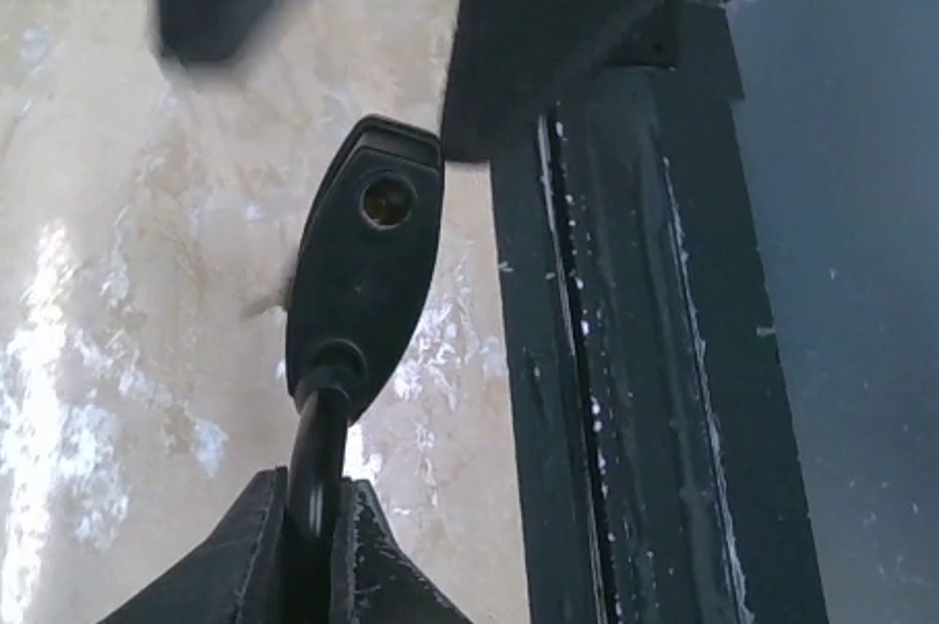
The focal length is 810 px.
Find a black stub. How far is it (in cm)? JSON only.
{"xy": [367, 261], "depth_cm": 15.2}
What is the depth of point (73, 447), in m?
0.326
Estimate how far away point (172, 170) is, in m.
0.373
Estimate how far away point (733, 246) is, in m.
0.435
